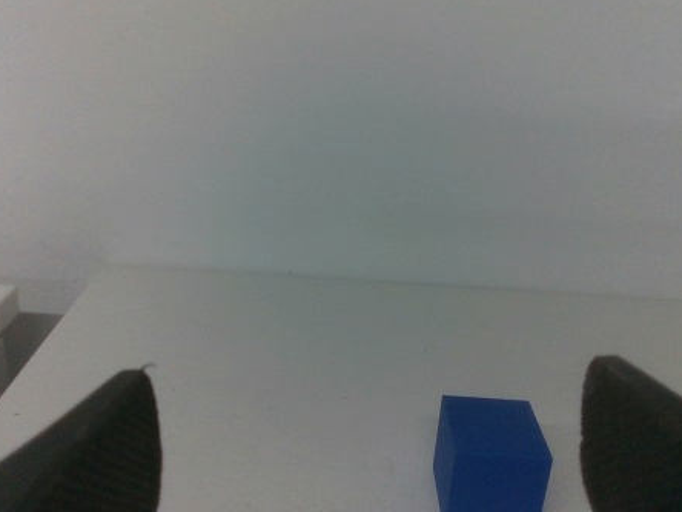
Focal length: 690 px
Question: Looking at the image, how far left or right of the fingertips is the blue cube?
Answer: 6.9 cm right.

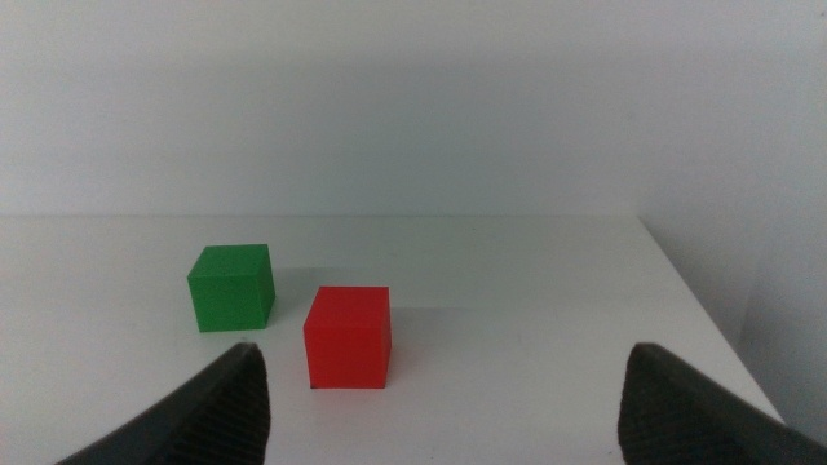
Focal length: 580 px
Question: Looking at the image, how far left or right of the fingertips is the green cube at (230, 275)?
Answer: 14.7 cm left.

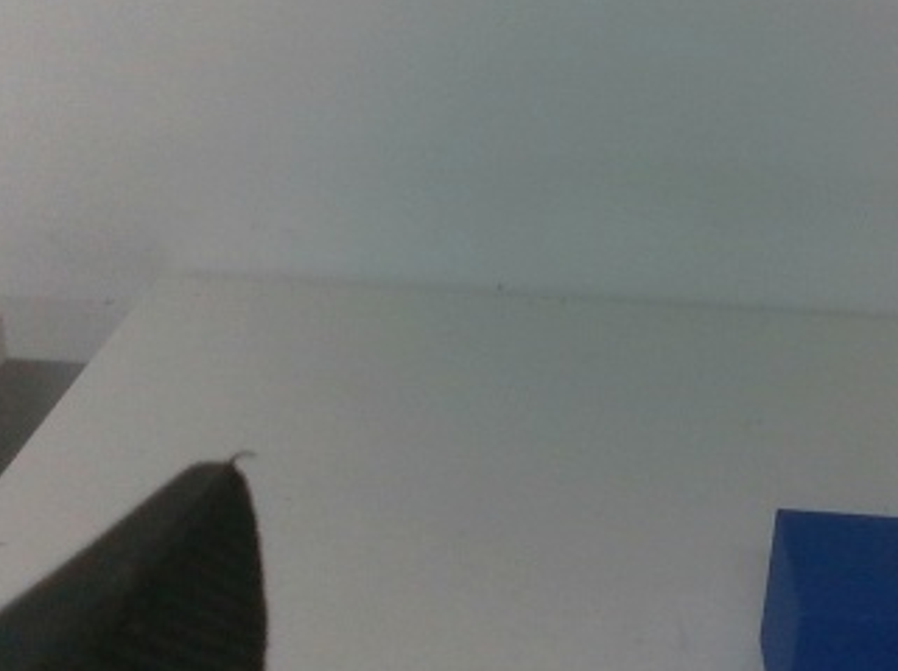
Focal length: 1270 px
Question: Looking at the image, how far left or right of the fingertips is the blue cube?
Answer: 6.9 cm right.

